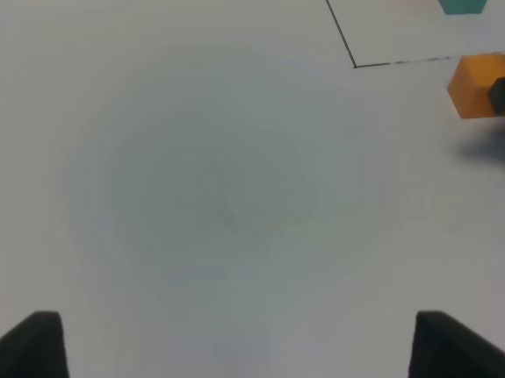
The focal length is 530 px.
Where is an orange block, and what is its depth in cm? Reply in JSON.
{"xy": [479, 72], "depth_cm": 47.1}
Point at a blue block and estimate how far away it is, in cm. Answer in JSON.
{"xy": [458, 2], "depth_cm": 57.3}
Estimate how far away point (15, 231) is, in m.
0.412
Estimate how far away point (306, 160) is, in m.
0.456
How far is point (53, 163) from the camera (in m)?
0.453
